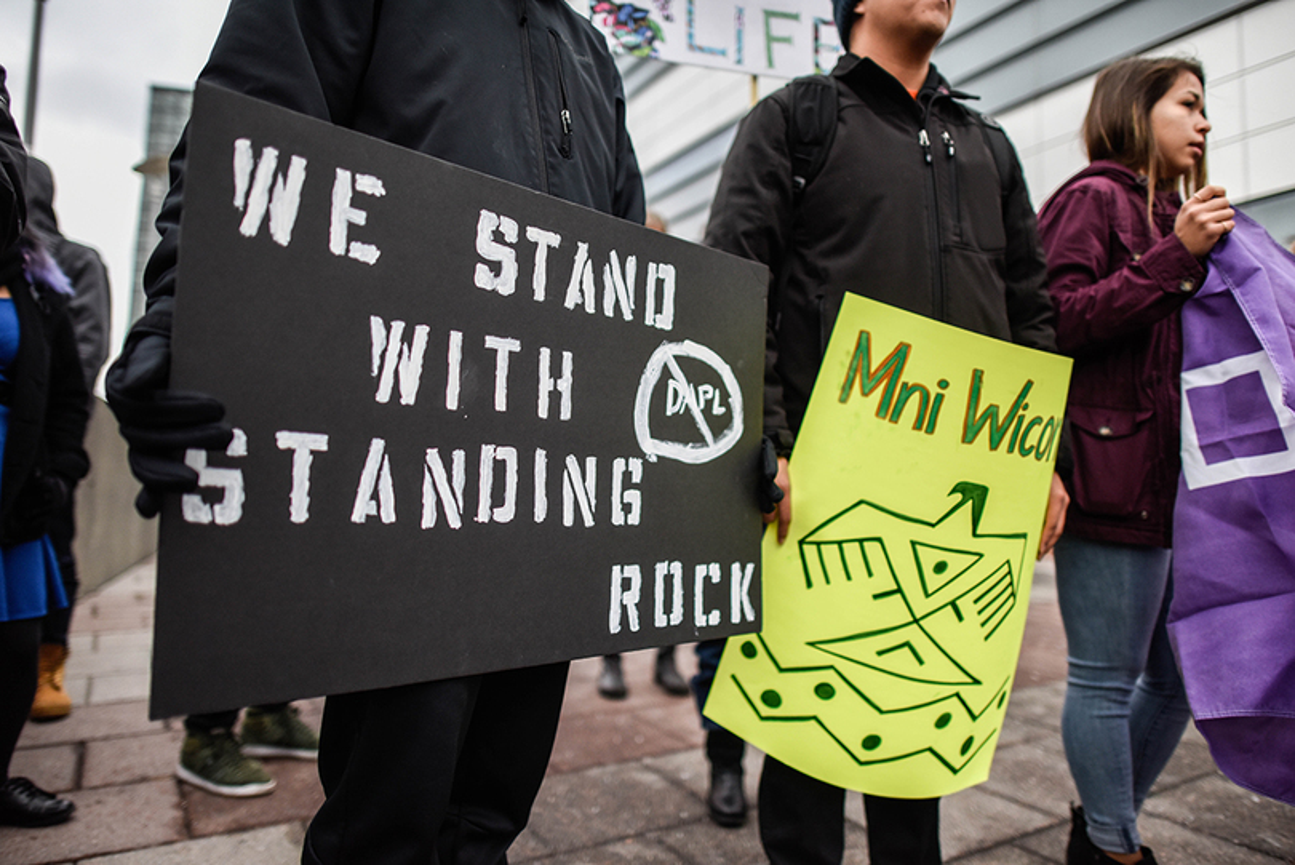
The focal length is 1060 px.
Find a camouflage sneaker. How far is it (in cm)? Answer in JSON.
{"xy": [221, 766], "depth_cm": 241.9}
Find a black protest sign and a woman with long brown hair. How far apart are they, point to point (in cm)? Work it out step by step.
Black protest sign: pixel (443, 422), depth ≈ 128.2 cm
Woman with long brown hair: pixel (1123, 429), depth ≈ 195.7 cm
Gap in the image plane ≈ 112.7 cm
Depth gap = 195.7 - 128.2 = 67.5 cm
Distance = sqrt(gap in the image plane^2 + depth gap^2) = sqrt(112.7^2 + 67.5^2) = 131.4 cm
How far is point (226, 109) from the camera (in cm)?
116.7
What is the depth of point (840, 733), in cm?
170.4
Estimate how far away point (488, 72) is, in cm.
145.4
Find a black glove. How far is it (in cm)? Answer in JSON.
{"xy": [160, 414], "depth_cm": 113.0}
